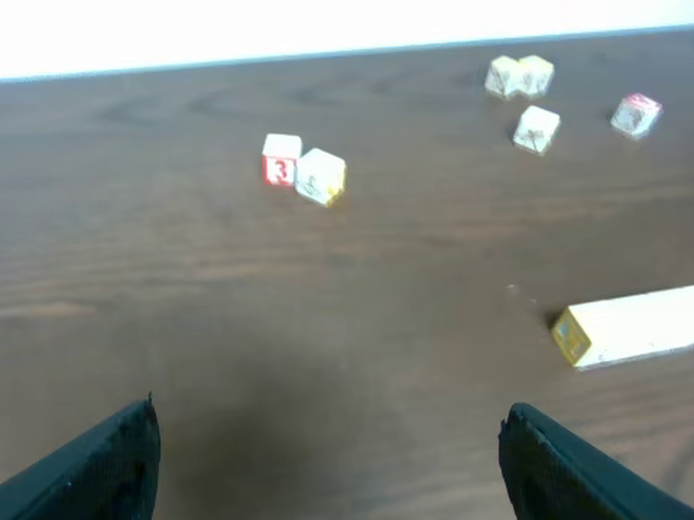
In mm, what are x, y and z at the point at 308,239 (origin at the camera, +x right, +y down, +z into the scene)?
(-31, -17, 371)

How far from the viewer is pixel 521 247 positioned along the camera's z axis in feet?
1.254

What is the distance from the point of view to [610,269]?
373 mm

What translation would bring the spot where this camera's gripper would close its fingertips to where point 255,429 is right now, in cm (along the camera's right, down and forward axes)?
(-4.9, 6.3, 17.0)

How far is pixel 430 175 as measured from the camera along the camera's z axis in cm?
43.7

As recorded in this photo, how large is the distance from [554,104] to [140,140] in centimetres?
45.1

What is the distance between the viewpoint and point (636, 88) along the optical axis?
1.927ft

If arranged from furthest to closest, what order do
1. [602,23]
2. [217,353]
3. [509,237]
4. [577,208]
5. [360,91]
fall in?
1. [602,23]
2. [360,91]
3. [577,208]
4. [509,237]
5. [217,353]

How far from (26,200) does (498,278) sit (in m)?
0.383

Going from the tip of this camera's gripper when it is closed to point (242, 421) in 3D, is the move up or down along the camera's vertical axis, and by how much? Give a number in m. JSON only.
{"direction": "down", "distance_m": 0.059}

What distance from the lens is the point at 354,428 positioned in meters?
0.271

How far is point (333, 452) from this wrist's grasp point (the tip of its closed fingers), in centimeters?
18.1

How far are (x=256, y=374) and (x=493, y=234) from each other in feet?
0.730

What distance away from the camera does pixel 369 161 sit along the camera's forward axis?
1.457 feet

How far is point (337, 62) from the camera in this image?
0.573 meters

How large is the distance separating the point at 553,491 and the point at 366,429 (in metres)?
0.204

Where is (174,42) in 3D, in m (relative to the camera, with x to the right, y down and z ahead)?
(-0.198, -0.249, 0.527)

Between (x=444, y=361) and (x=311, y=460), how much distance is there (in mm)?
105

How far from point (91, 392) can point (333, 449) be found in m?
0.146

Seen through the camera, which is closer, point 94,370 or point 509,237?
point 94,370

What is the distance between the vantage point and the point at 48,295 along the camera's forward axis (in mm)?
315

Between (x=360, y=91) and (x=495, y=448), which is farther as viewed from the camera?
(x=360, y=91)

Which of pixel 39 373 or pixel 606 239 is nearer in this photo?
pixel 39 373

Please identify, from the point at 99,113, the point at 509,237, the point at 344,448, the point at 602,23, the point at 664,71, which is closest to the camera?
the point at 344,448

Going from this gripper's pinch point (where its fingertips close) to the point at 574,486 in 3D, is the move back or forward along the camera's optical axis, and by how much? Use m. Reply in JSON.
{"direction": "back", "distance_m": 0.025}

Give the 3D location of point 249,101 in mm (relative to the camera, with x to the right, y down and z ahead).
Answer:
(-105, -170, 500)

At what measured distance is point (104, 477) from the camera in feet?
0.239
